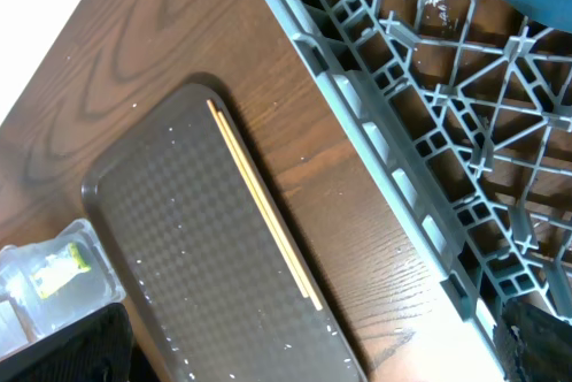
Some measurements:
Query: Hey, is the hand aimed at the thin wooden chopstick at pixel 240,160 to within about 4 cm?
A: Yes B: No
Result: B
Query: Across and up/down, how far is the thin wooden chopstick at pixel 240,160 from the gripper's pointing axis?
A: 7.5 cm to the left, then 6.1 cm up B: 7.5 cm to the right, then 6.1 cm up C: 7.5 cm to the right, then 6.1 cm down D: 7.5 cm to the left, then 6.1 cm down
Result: D
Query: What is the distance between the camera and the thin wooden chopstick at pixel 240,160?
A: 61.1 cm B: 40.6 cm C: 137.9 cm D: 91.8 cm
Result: B
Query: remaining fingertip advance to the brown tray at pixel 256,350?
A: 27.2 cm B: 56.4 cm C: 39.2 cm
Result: A
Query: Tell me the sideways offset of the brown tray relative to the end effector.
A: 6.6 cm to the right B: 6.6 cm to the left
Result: B
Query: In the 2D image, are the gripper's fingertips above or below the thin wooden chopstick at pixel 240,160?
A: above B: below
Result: B
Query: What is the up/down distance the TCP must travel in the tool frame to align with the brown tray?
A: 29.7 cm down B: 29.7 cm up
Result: A
